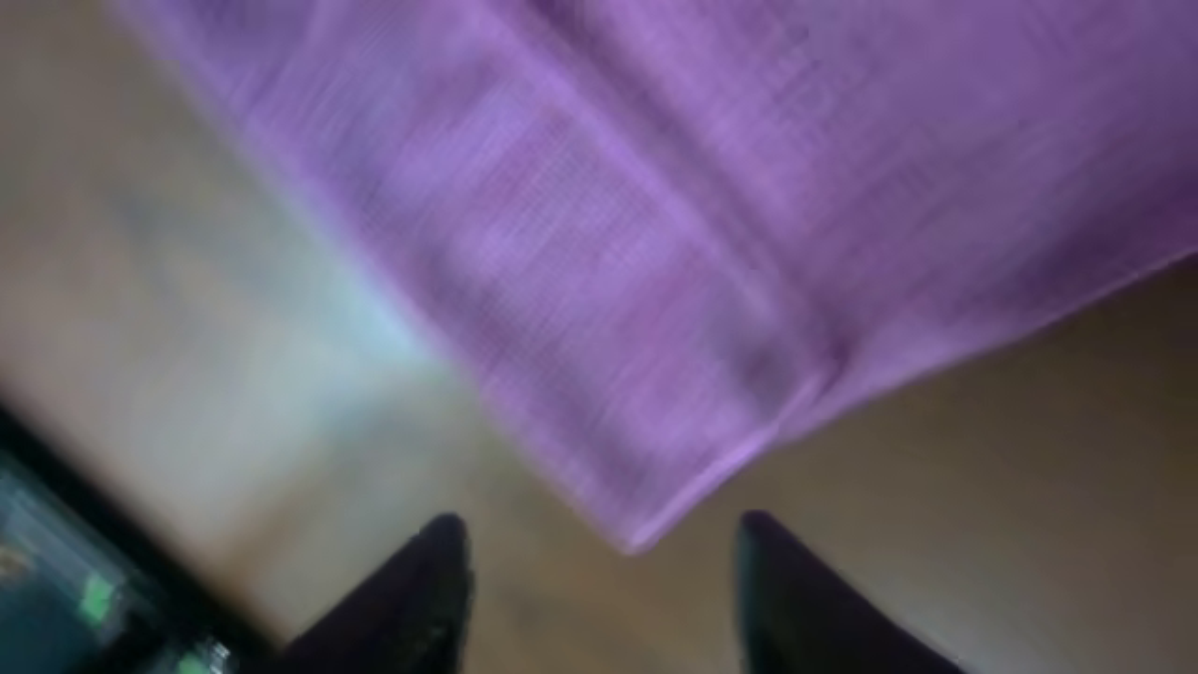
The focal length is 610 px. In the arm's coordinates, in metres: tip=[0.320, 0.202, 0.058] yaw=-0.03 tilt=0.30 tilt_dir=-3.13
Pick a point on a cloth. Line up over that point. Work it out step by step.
Cloth: pixel (714, 206)
Spot straight below the gripper: (676, 358)
Gap right in the image: about 0.006 m
Gap up in the image: about 0.039 m
Image right, in the arm's axes = (cos(yaw), sin(yaw)) = (cos(-0.03), sin(-0.03)) = (1.000, -0.030)
Image up, in the arm's axes = (-sin(yaw), cos(yaw)) = (0.030, 1.000)
Move = gap right * image right + gap up * image up = 0.006 * (1.000, -0.030) + 0.039 * (0.030, 1.000) = (0.007, 0.039) m
New position = tip + move = (0.320, 0.202) + (0.007, 0.039) = (0.327, 0.241) m
Distance to move = sqrt(0.007^2 + 0.039^2) = 0.040 m
Lined up before the move (within 0.02 m)? 0.040 >= 0.02, so no
